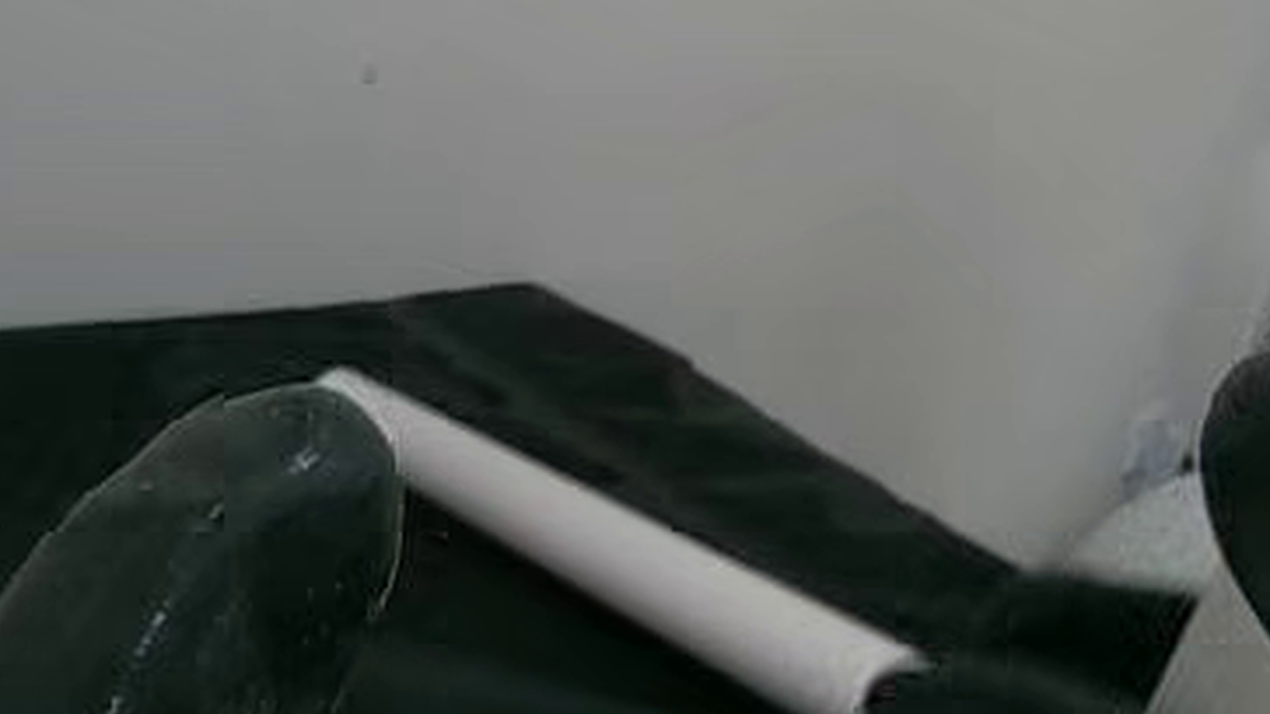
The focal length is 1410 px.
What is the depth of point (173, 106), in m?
0.538
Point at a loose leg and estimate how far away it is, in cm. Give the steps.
Pixel: (600, 551)
Opposite edges: (582, 591), (623, 509)
Span in the image = √((623 - 582)² + (591 - 509)²) = 92 px
Actual span ≈ 2.9 cm
Depth = focal length × actual span / span in the image = 1410 × 2.9 / 92 = 44.4 cm
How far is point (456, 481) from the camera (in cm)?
47.2
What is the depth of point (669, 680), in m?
0.429
